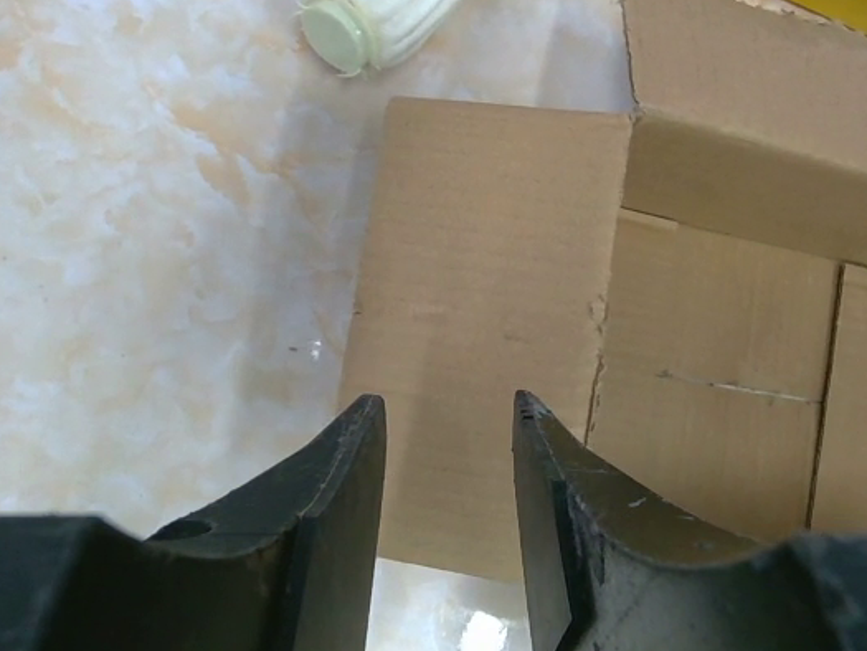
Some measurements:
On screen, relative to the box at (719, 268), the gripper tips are lower.
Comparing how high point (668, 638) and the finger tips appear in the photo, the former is lower.
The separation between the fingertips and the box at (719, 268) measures 234 mm.
